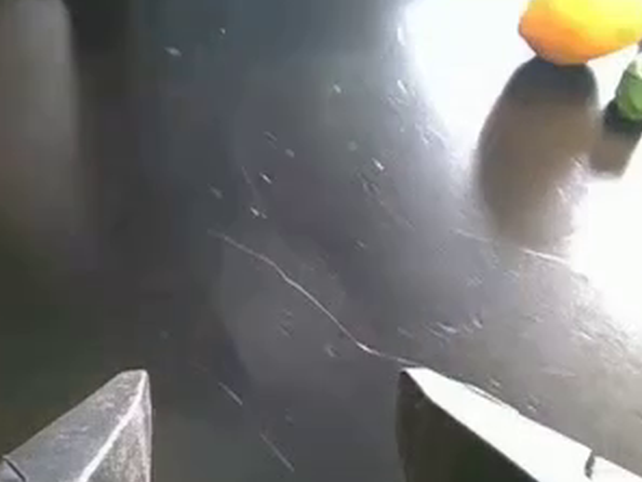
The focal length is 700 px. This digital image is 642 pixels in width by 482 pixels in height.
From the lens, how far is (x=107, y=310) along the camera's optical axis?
0.252 meters

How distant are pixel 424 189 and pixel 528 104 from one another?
111 millimetres

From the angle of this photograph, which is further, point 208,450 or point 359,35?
point 359,35

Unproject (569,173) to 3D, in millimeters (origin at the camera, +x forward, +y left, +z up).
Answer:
(370, -120, 32)

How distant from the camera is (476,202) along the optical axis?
339 mm

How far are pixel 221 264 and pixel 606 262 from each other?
16.8 centimetres

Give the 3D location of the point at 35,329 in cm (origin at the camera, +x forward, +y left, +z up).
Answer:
(23.9, 10.2, -3.2)

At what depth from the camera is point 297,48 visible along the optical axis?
16.52 inches

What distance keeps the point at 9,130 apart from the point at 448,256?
20.9 centimetres

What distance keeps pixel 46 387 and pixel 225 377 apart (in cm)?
6.1

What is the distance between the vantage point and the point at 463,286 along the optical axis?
29.7 centimetres

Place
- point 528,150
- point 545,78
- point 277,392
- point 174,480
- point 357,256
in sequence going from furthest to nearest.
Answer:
point 545,78 → point 528,150 → point 357,256 → point 277,392 → point 174,480

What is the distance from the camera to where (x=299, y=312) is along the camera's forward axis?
0.882 feet

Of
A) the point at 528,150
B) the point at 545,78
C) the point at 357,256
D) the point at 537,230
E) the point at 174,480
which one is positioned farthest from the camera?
the point at 545,78

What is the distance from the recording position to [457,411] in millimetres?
90

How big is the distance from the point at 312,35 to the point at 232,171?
14.7 cm

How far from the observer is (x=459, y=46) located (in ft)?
1.483

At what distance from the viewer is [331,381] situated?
0.249m

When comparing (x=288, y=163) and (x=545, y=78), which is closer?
(x=288, y=163)

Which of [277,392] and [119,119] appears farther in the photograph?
[119,119]

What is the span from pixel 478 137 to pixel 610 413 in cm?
16.5

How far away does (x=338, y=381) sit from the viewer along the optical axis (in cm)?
24.9

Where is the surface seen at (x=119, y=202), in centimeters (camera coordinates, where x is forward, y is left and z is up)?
(29.6, 8.7, 1.7)
